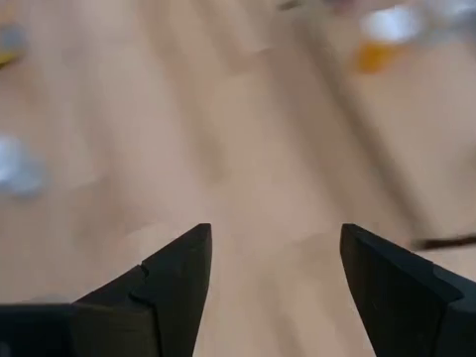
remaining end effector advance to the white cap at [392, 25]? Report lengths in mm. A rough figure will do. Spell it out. Three hundred one millimetres
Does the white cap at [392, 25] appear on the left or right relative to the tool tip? Right
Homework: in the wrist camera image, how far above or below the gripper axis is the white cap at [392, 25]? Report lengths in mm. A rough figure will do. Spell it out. Ninety-three millimetres up
